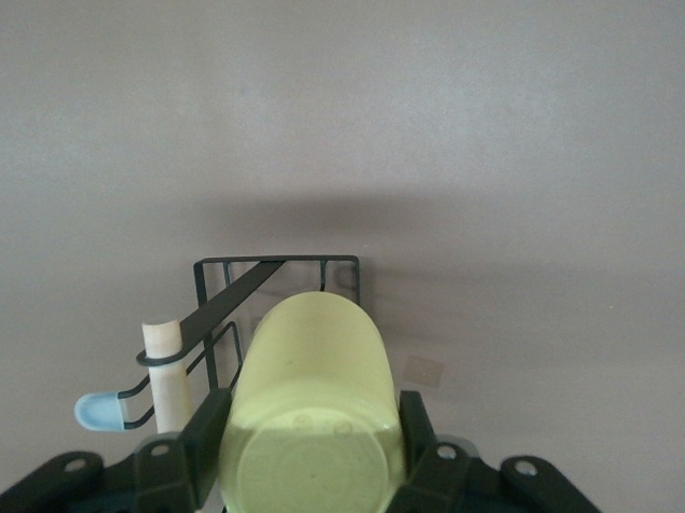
(1) depth from camera for the yellow cup at pixel column 310, row 407
(Unit: metres) A rough figure will do. Just the number.
Solution: 0.12
(2) How distant is the point at column 483, row 77 from the point at column 54, row 88, in metres? A rough figure will do. Just the number.
Solution: 0.32
(3) How far into the scene is the point at column 147, row 75, counting from the camera, in metres? A rough figure will do. Just the number.
Solution: 0.31
(4) From this vantage point, how far off is the point at column 229, row 220, in metres? A rough figure will do. Just the number.
Solution: 0.33
(5) Determine whether the point at column 54, row 88 is positioned at a distance of less than 0.5 m from the camera.
Solution: Yes.
